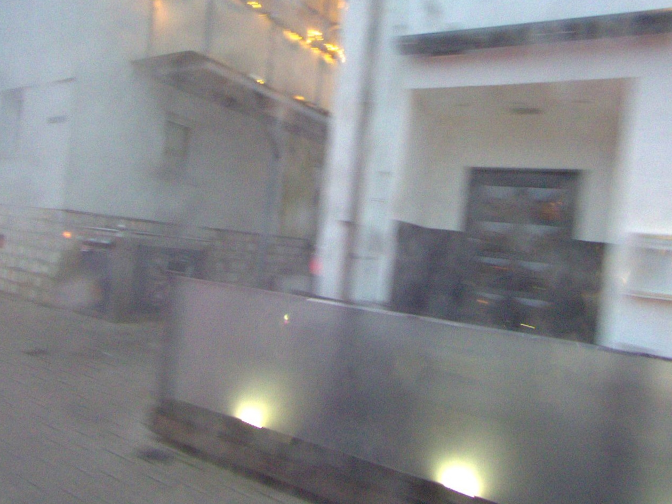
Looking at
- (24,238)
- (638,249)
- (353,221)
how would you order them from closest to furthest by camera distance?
(638,249), (353,221), (24,238)

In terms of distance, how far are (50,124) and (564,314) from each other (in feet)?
25.8

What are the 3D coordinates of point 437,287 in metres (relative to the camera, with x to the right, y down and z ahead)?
(1.14, 0.39, 5.99)

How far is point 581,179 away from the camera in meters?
5.47

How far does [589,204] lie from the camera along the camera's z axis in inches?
213

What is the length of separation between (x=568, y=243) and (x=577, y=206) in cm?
38

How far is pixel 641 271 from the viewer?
4.24m

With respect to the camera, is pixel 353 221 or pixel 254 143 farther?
pixel 254 143

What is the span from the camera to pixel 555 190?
5.63 m

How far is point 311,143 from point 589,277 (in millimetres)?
8600

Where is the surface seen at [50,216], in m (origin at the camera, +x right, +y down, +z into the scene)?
(-4.48, -0.54, 8.11)

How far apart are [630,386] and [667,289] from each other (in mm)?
784

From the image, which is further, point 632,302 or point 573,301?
point 573,301

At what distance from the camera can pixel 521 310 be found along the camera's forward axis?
583cm

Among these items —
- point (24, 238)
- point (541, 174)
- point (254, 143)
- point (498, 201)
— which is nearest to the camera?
point (541, 174)

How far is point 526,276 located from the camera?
610 centimetres

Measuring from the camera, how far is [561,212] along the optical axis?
689cm

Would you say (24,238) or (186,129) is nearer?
(24,238)

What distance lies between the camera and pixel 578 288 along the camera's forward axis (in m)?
5.43

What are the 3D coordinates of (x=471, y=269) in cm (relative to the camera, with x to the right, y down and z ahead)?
(149, 18, 590)

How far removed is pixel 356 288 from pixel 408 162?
4.34 ft

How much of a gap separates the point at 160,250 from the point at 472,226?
19.2 ft

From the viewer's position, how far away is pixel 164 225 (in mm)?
9416
